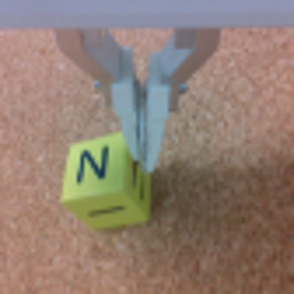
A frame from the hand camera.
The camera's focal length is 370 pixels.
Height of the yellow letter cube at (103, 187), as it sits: 3.7 cm
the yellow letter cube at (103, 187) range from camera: 17.5 cm
